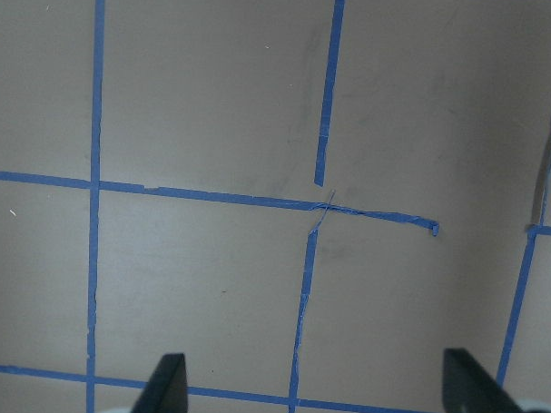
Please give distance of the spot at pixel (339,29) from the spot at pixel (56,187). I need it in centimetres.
34.9
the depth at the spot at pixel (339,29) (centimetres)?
42.9
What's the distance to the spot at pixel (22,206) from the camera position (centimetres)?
47.9
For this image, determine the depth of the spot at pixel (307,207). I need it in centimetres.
46.4
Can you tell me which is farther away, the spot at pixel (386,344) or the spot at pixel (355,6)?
spot at pixel (386,344)
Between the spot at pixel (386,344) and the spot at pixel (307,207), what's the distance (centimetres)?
18.7
